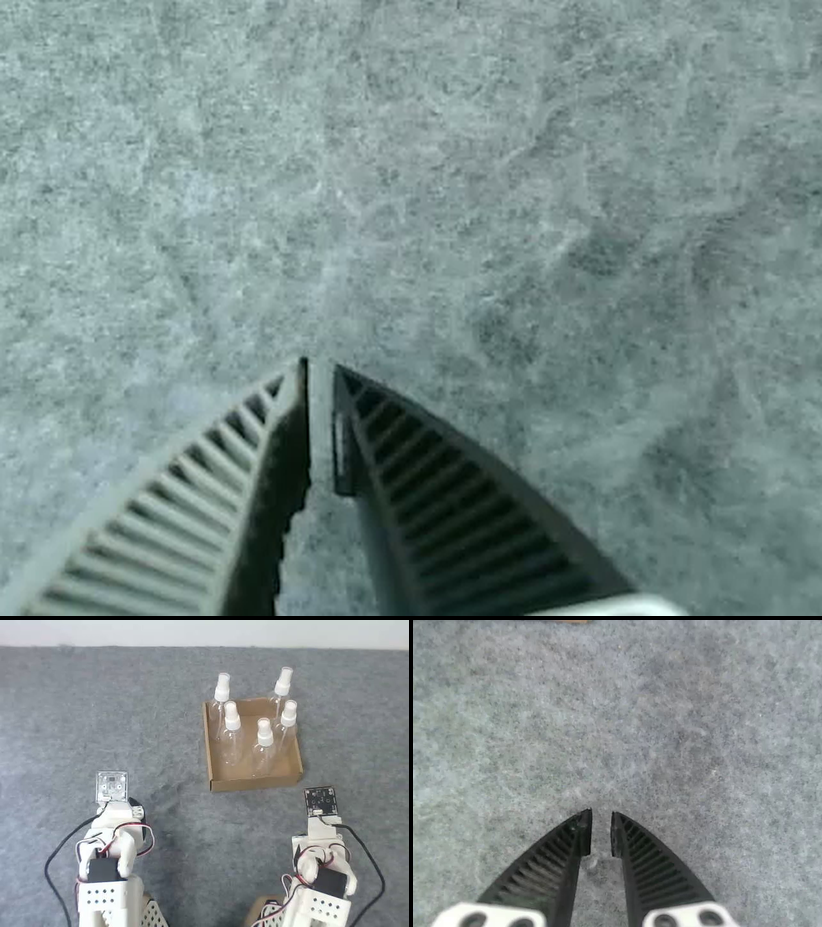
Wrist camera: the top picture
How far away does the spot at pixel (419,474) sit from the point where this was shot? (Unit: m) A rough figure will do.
approximately 0.11 m
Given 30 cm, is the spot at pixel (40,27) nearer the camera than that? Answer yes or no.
yes
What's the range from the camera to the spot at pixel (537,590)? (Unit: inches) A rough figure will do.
approximately 3 in
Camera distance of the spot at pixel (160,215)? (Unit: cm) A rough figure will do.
approximately 17 cm
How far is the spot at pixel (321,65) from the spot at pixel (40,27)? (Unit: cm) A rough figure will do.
approximately 6 cm
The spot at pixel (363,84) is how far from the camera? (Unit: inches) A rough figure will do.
approximately 7 in
